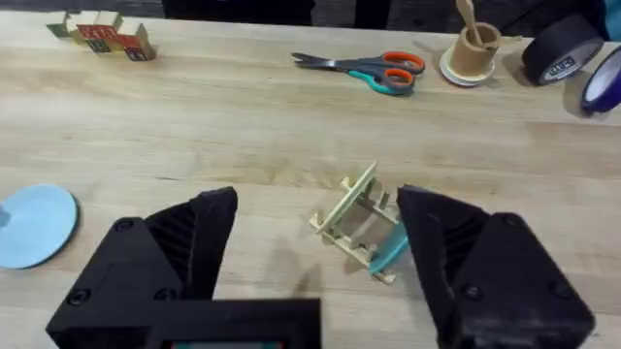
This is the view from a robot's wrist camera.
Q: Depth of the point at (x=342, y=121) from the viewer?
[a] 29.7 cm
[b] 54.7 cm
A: b
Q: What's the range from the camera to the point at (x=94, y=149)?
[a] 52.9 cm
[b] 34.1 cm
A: a
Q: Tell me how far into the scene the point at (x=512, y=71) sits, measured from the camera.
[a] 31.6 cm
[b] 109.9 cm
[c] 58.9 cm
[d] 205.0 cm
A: c
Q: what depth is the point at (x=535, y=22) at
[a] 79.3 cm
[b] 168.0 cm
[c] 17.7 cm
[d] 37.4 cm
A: b
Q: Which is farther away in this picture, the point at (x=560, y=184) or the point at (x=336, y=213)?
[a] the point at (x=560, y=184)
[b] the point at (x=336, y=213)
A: a
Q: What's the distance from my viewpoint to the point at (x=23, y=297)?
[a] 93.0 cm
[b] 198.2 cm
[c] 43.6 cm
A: c
